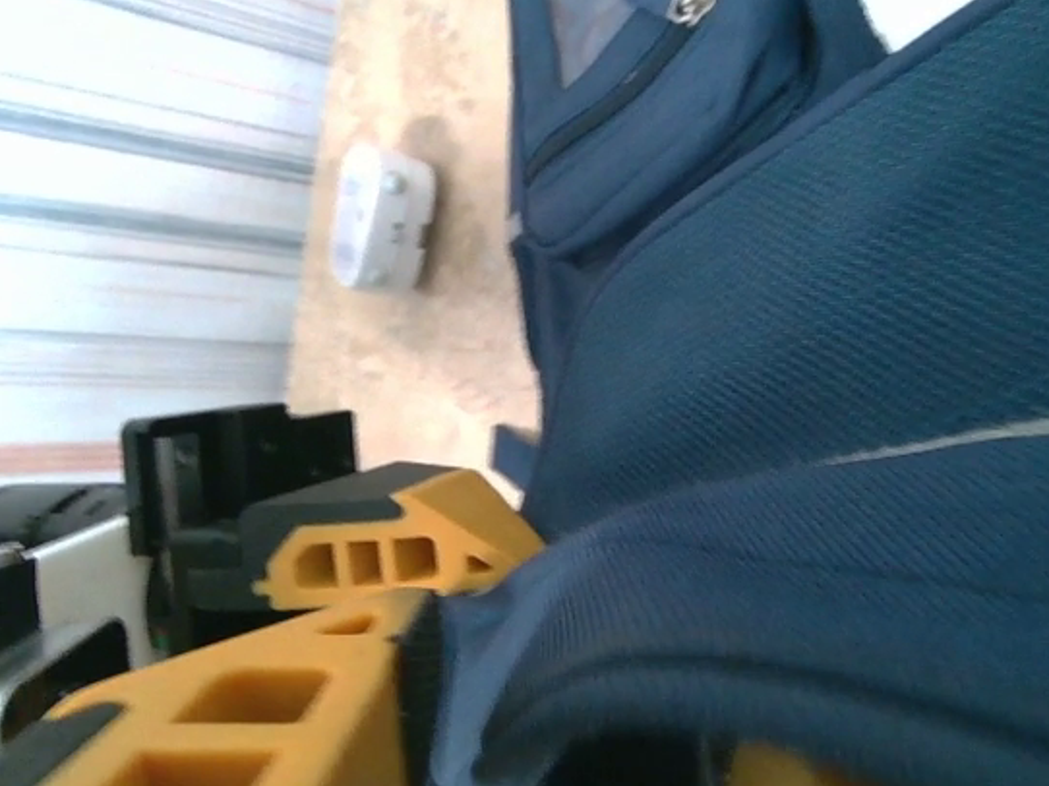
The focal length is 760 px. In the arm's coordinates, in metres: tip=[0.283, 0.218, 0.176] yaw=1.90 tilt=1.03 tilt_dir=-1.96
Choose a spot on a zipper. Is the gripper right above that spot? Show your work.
Zipper: at (691, 0)
Spot straight below the gripper: (863, 566)
Offset right in the image ≈ -0.045 m
Offset up in the image ≈ 0.133 m
Image right, in the arm's axes = (cos(yaw), sin(yaw)) = (cos(1.90), sin(1.90)) = (-0.323, 0.946)
Image up, in the arm's axes = (-sin(yaw), cos(yaw)) = (-0.946, -0.323)
Move = offset right · image right + offset up · image up = -0.045 · (-0.323, 0.946) + 0.133 · (-0.946, -0.323) = (-0.111, -0.086) m
Goal = tip + move = (0.283, 0.218) + (-0.111, -0.086) = (0.172, 0.132) m
Length of the move = √((-0.111)² + (-0.086)²) = 0.140 m
Lined up (within 0.02 m)? 0.140 ≥ 0.02, so no
